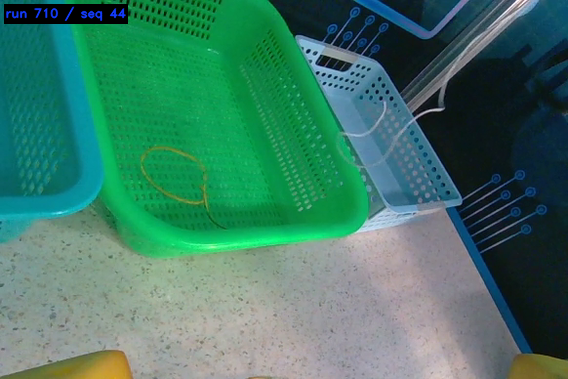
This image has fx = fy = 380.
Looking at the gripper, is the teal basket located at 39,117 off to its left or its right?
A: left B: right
A
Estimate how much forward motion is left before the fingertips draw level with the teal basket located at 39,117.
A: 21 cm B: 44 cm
A
